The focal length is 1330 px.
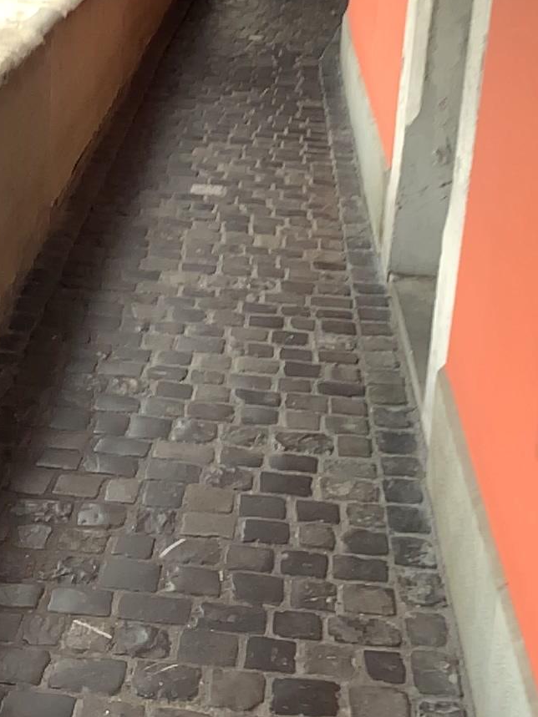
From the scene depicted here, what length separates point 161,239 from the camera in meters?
4.04

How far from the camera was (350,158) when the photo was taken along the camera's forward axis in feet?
15.8

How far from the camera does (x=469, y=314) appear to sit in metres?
2.30

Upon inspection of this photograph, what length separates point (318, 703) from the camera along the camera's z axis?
2.16 meters

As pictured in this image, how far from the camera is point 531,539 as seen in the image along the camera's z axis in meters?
1.92

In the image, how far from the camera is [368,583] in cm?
247

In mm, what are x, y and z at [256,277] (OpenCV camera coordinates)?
(-37, -233, 3804)

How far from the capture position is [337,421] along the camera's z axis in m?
3.03

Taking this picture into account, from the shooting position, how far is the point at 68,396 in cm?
306

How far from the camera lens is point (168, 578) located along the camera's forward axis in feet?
8.02
